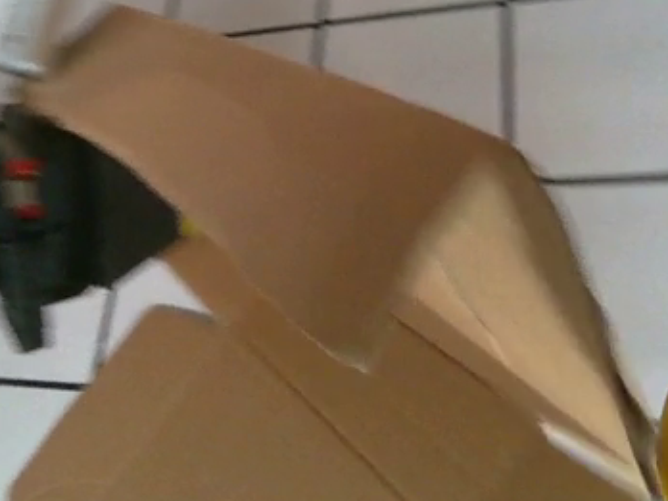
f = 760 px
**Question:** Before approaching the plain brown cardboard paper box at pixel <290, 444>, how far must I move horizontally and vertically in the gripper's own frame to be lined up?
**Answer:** 0.4 centimeters left, then 16.8 centimeters down

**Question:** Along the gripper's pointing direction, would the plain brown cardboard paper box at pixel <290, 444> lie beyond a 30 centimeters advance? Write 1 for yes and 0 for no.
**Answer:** 0

